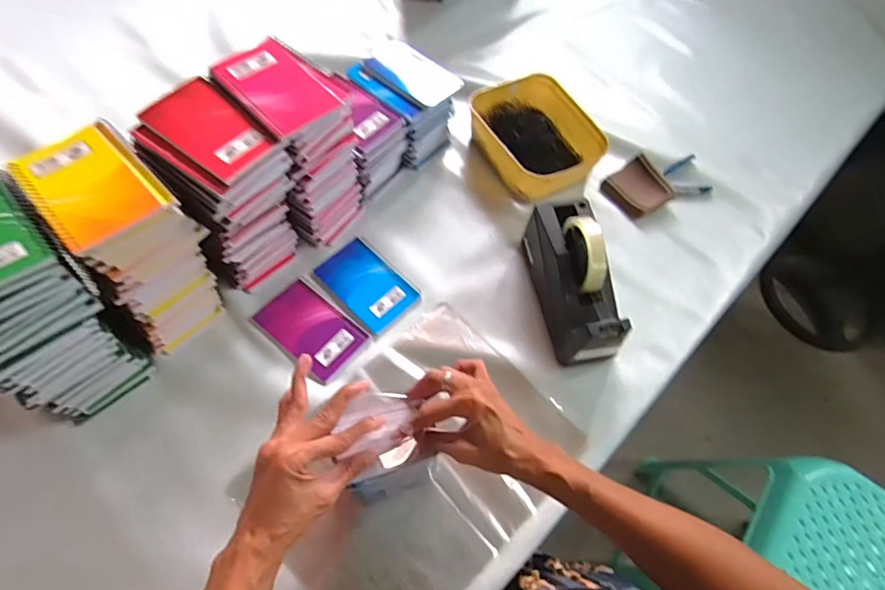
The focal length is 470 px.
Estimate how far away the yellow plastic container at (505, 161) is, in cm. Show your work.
Edges: (498, 84), (570, 189)
Physical size ≈ 20.4 cm
Size in pixels = √((570 - 498)² + (189 - 84)²) = 127 px
Distance = focal length · physical size / size in pixels = 470 · 20.4 / 127 = 75.5 cm
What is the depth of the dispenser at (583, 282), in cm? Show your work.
Edges: (548, 202), (598, 360)
Physical size ≈ 21.2 cm
Size in pixels = √((598 - 548)² + (360 - 202)²) = 166 px
Distance = focal length · physical size / size in pixels = 470 · 21.2 / 166 = 60.0 cm
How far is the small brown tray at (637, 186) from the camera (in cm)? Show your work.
Edges: (615, 204), (658, 171)
Physical size ≈ 8.5 cm
Size in pixels = √((658 - 615)² + (204 - 171)²) = 54 px
Distance = focal length · physical size / size in pixels = 470 · 8.5 / 54 = 74.0 cm
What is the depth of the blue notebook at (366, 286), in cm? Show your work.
Edges: (332, 255), (400, 318)
Physical size ≈ 12.5 cm
Size in pixels = √((400 - 332)² + (318 - 255)²) = 93 px
Distance = focal length · physical size / size in pixels = 470 · 12.5 / 93 = 63.2 cm
